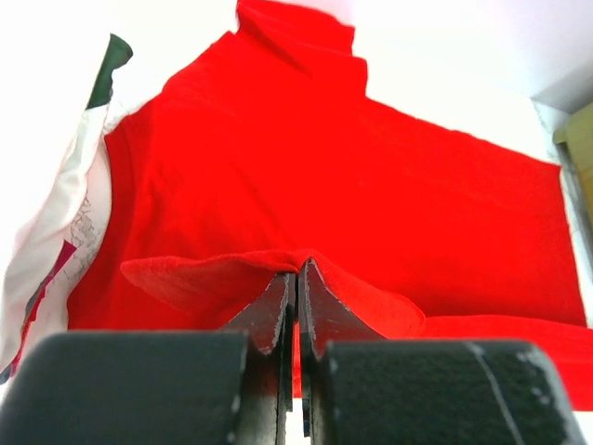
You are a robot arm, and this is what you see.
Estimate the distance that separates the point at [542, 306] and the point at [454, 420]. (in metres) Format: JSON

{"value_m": 0.545}

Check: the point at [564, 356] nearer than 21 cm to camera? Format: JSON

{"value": false}

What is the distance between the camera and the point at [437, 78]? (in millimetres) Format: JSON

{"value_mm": 557}

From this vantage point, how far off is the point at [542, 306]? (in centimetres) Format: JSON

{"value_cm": 46.8}

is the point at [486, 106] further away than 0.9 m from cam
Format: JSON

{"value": false}

